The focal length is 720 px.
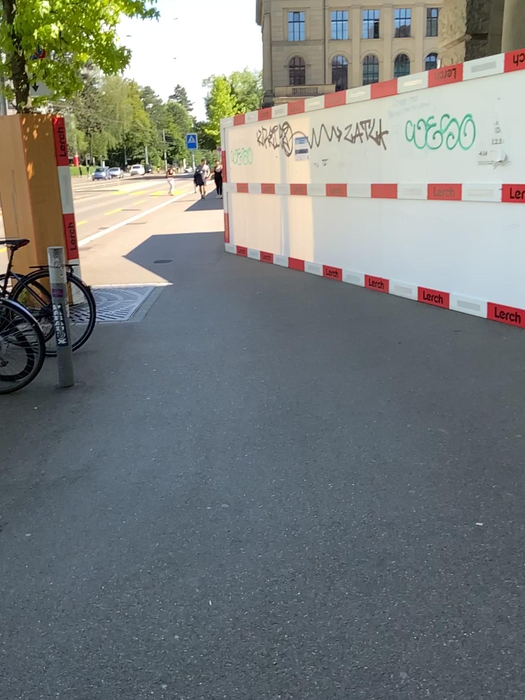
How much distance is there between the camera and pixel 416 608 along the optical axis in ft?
7.72

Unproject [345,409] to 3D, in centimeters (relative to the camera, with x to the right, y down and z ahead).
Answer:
(48, 34, 416)

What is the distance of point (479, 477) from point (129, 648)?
1744 mm

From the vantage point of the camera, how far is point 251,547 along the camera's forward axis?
2760 millimetres

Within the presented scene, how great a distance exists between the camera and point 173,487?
3.31 m

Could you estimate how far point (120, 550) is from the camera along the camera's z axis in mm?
2794

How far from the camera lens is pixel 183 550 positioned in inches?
109

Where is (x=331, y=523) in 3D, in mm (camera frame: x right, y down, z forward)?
(277, 695, 2903)

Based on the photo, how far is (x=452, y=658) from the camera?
83.5 inches

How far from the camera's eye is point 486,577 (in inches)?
98.2

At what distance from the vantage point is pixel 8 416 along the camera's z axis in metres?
4.28

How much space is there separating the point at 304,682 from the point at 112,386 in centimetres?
301

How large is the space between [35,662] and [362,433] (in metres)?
2.08

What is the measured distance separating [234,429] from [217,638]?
1.75m

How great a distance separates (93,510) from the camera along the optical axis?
10.3ft

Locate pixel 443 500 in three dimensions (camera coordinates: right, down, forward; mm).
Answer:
(757, 631, 3051)
